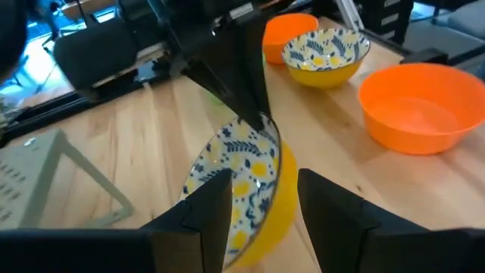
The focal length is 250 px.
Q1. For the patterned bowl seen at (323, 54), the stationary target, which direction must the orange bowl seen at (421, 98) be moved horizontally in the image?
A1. left

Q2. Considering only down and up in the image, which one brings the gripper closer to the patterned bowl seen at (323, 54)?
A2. up

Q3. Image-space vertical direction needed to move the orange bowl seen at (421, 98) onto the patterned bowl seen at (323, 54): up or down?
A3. up

